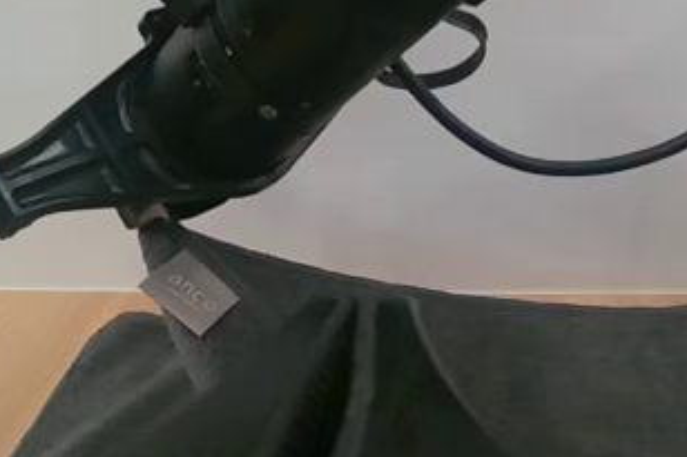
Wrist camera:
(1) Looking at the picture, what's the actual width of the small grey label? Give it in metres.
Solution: 0.021 m
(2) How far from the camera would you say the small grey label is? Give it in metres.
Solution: 0.322 m
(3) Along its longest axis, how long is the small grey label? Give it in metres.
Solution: 0.029 m
